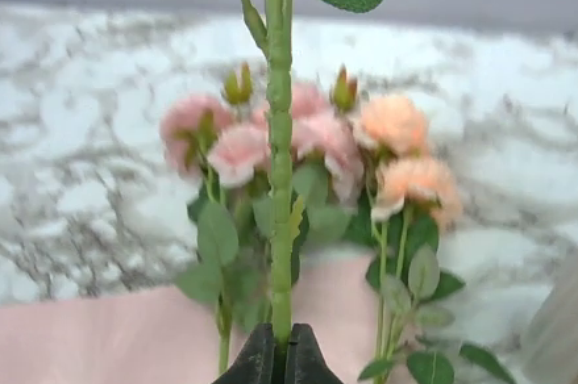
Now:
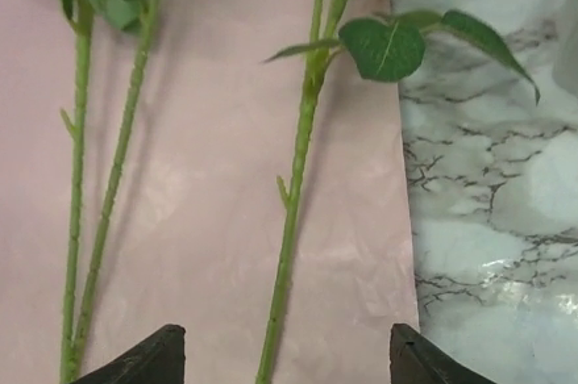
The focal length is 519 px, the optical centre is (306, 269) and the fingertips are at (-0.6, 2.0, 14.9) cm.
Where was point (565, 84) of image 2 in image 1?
[532, 378]
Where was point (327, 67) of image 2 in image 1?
[389, 372]
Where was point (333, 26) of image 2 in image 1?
[391, 347]
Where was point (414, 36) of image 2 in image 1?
[447, 364]
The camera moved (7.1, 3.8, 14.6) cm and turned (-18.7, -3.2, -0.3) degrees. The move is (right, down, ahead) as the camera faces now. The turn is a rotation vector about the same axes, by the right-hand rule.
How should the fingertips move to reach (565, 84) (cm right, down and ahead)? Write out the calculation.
In image 1: (532, 378)
Lens distortion: small
With the camera's turn undone = (532, 378) rotated by (18.7, 3.2, 0.3) degrees = (564, 209)
Disparity in y = 209 - 84 = 125 px
Pixels from centre = 209 - 269 = -60 px
Depth = (focal length * move down - pixels from centre * move ahead) / disparity = (519 * 3.8 - (-60) * 14.6) / 125 = (1972.2 - (-876)) / 125 = 2848.2 / 125 = 22.8 cm
Right of the camera = (x - centre x) * depth / focal length = (565 - 306) * 22.8 / 519 = 11.4 cm
Down from the camera = (y - centre y) * depth / focal length = (84 - 269) * 22.8 / 519 = -8.1 cm
Offset = (right, down, depth) - fingertips = (11.4, -8.1, 22.8) - (-0.6, 2.0, 14.9) = (12.0, -10.1, 7.9) cm
Between the fingers? no
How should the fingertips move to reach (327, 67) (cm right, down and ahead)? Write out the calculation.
In image 1: (389, 372)
Lens distortion: small
With the camera's turn undone = (389, 372) rotated by (18.7, 3.2, 0.3) degrees = (418, 202)
Disparity in y = 202 - 67 = 135 px
Pixels from centre = 202 - 269 = -67 px
Depth = (focal length * move down - pixels from centre * move ahead) / disparity = (519 * 3.8 - (-67) * 14.6) / 135 = (1972.2 - (-978.2)) / 135 = 2950.4 / 135 = 21.9 cm
Right of the camera = (x - centre x) * depth / focal length = (327 - 306) * 21.9 / 519 = 0.9 cm
Down from the camera = (y - centre y) * depth / focal length = (67 - 269) * 21.9 / 519 = -8.5 cm
Offset = (right, down, depth) - fingertips = (0.9, -8.5, 21.9) - (-0.6, 2.0, 14.9) = (1.5, -10.5, 7.0) cm
Between the fingers? no
